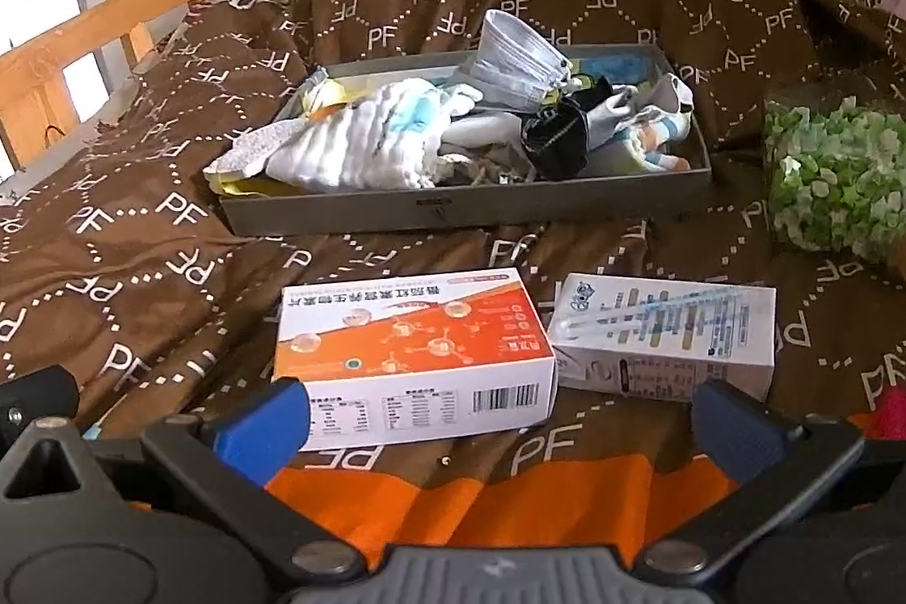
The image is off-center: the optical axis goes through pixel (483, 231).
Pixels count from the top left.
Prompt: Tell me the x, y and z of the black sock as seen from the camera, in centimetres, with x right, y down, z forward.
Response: (3.7, -6.1, 37.6)

